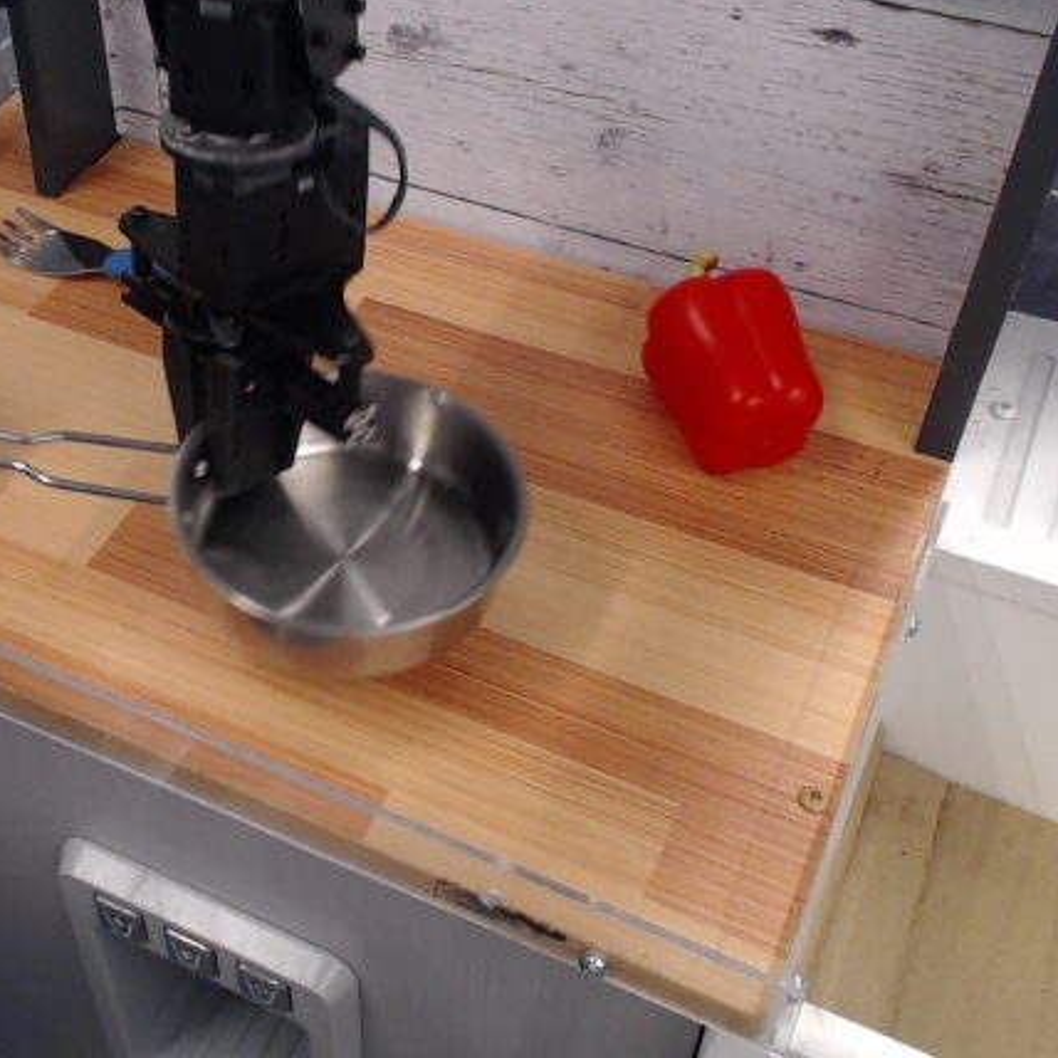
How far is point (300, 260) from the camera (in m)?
0.404
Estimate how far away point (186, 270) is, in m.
0.408
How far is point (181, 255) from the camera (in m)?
0.407
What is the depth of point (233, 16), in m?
0.357
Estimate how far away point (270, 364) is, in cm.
40.6
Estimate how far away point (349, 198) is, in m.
0.406
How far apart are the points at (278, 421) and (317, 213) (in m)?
0.065
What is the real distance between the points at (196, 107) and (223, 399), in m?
0.081
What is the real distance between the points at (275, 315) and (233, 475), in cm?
5.6
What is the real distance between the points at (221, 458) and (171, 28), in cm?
12.2
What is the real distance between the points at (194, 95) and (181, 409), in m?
0.098
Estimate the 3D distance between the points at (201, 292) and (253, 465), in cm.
5.8
